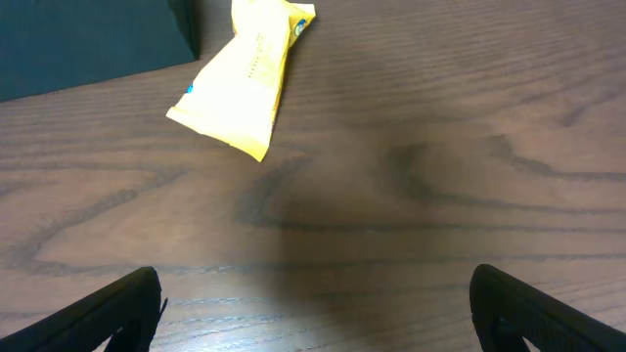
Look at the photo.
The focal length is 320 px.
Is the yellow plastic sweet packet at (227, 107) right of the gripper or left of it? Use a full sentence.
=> From the hand's current position, the yellow plastic sweet packet at (227, 107) is to the left.
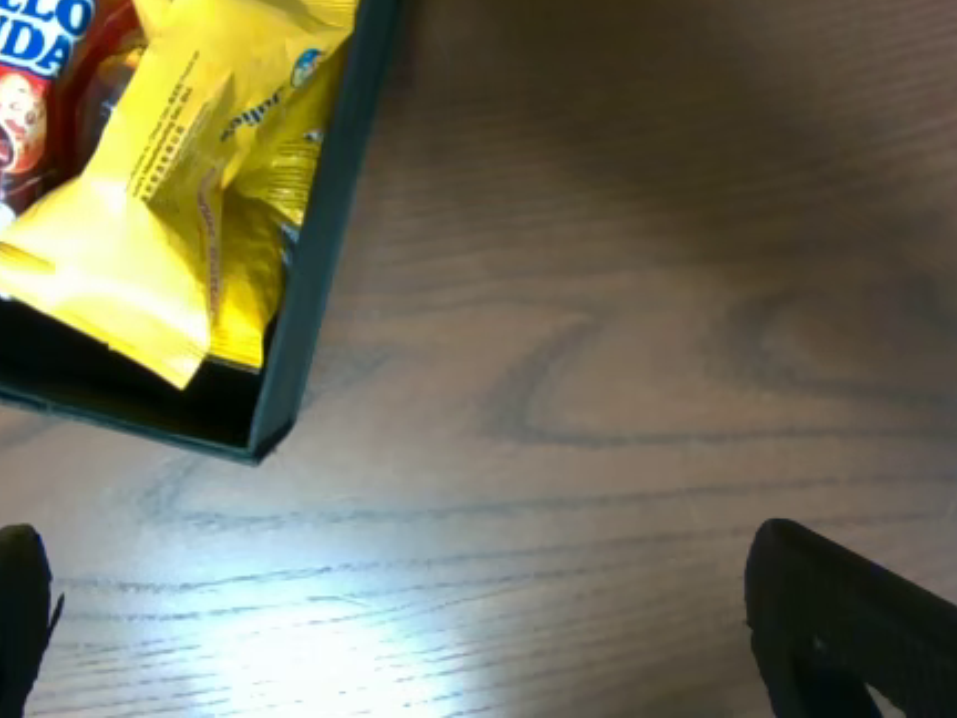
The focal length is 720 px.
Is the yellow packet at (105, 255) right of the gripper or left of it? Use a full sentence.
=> From the hand's current position, the yellow packet at (105, 255) is to the left.
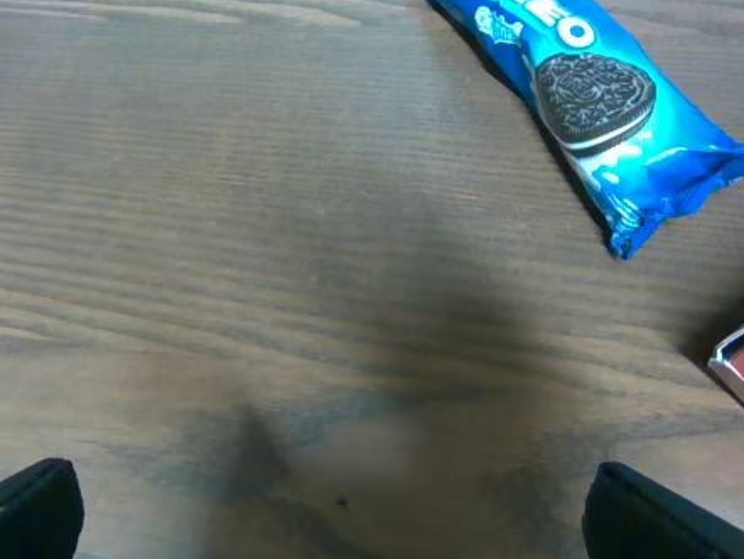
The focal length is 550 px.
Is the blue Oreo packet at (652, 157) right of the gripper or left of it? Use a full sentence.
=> From the hand's current position, the blue Oreo packet at (652, 157) is to the right.
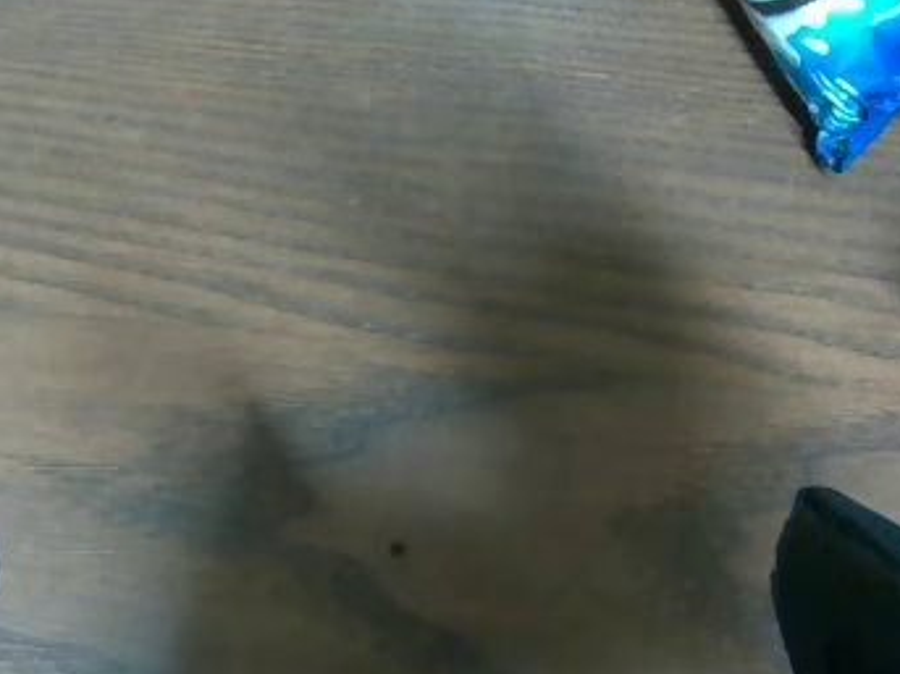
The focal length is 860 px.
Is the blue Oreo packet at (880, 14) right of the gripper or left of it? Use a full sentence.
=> From the hand's current position, the blue Oreo packet at (880, 14) is to the right.
